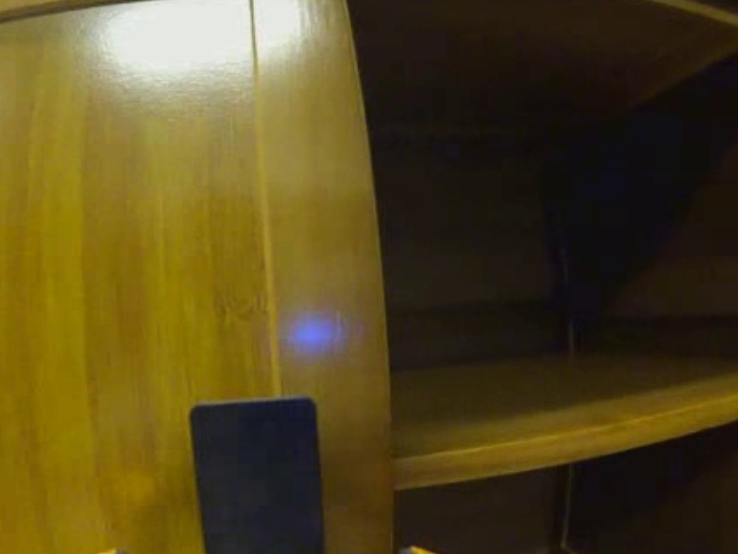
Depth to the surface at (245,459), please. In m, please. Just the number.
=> 0.112
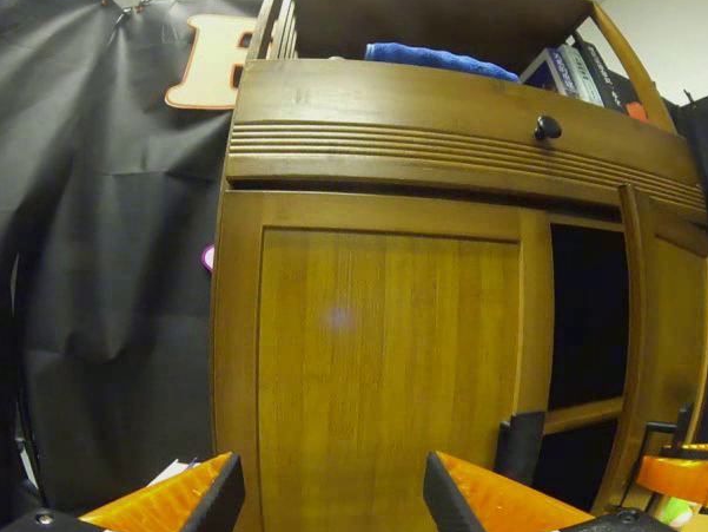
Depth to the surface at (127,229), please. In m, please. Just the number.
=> 0.564
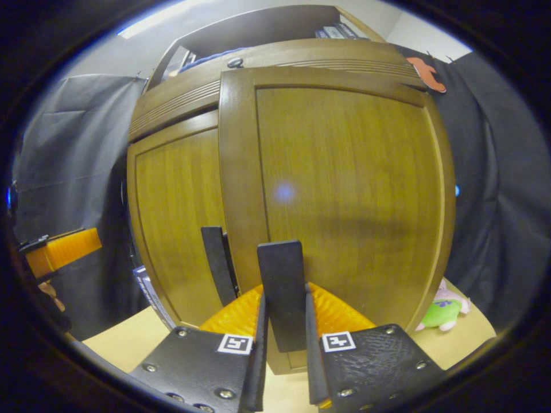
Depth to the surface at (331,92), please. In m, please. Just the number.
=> 0.154
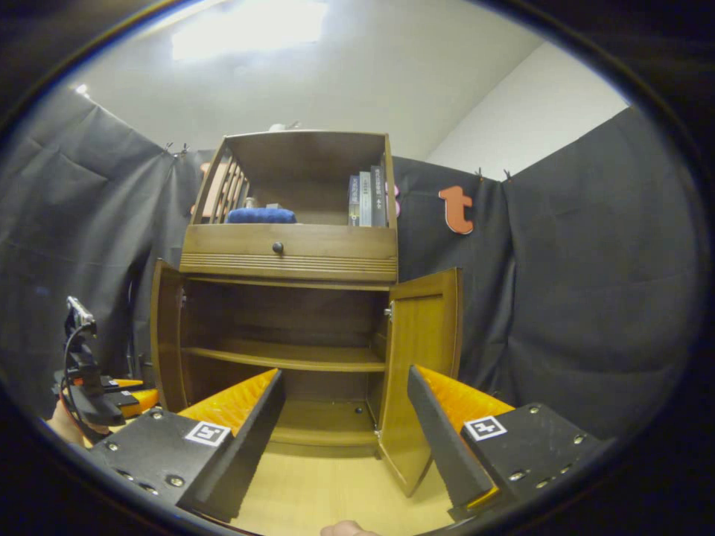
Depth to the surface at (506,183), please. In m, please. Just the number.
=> 1.239
